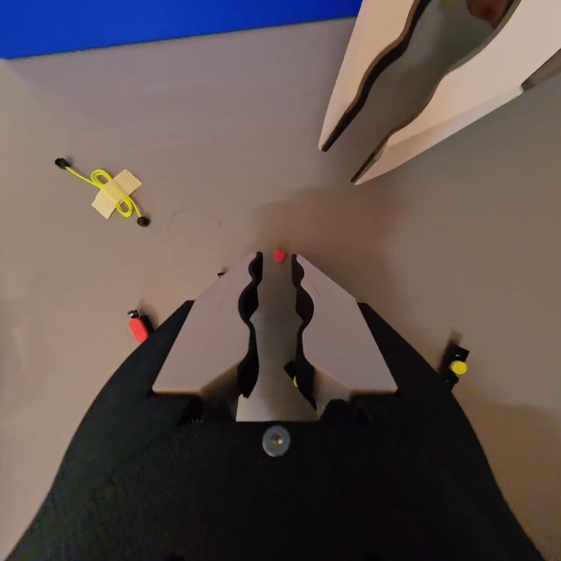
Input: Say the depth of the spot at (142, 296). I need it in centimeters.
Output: 16.0 centimeters.
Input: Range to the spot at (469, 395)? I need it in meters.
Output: 0.155 meters.
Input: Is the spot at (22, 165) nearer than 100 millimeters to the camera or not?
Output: No.
